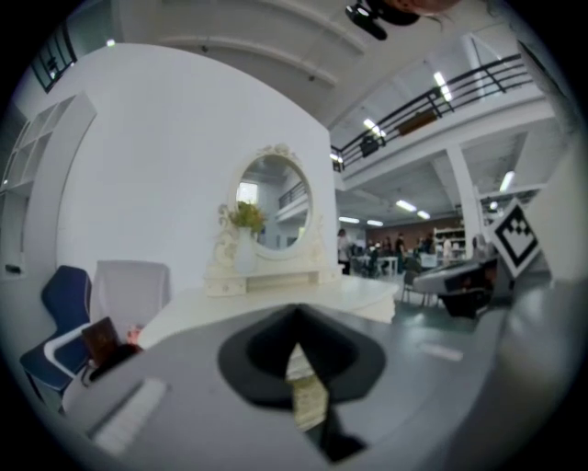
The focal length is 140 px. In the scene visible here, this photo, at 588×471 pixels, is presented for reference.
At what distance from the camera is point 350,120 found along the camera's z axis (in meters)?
3.64

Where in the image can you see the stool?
[308, 397]

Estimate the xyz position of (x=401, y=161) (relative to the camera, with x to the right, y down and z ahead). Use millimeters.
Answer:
(1882, -1304, 1849)

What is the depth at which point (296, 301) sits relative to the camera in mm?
474

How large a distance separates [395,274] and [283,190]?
5855 mm

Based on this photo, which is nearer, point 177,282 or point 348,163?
point 177,282

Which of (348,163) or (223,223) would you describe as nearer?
(223,223)

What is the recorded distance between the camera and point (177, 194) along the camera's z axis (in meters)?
0.54

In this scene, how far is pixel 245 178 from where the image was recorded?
698 mm

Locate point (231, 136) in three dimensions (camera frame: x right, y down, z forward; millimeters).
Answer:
(-349, -576, 656)

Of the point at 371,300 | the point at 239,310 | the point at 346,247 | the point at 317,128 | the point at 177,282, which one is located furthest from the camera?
the point at 346,247

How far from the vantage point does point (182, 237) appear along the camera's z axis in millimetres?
553

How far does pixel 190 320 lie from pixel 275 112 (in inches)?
48.35

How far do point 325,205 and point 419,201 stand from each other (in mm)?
5134

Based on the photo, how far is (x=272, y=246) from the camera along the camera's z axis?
0.74m

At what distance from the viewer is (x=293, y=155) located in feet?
2.60

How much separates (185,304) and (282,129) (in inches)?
43.36

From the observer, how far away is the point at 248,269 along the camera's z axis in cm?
57.5
